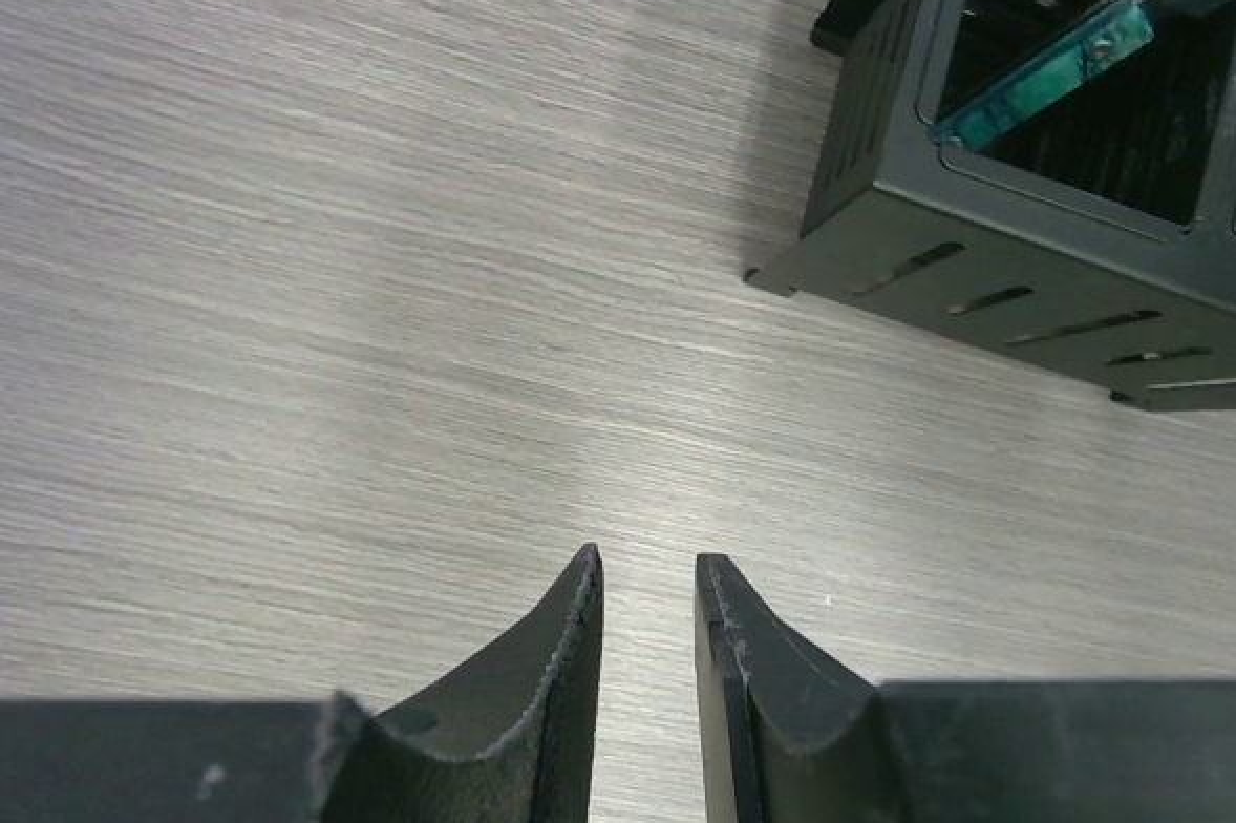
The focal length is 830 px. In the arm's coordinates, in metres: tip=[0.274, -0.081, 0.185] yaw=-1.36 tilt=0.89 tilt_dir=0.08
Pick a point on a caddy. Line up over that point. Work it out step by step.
Caddy: at (1008, 271)
Going straight down, the gripper lands at: (589, 512)
Error right in the picture ≈ 0.108 m
Error up in the picture ≈ 0.072 m
Picture right, in the arm's axes = (cos(yaw), sin(yaw)) = (cos(-1.36), sin(-1.36)) = (0.209, -0.978)
Picture up, in the arm's axes = (-sin(yaw), cos(yaw)) = (0.978, 0.209)
Move = error right × picture right + error up × picture up = 0.108 × (0.209, -0.978) + 0.072 × (0.978, 0.209) = (0.093, -0.091) m
Target = tip + move = (0.274, -0.081) + (0.093, -0.091) = (0.367, -0.172) m
Length of the move = √(0.093² + (-0.091)²) = 0.130 m
Lined up already (within 0.02 m)? 0.130 ≥ 0.02, so no
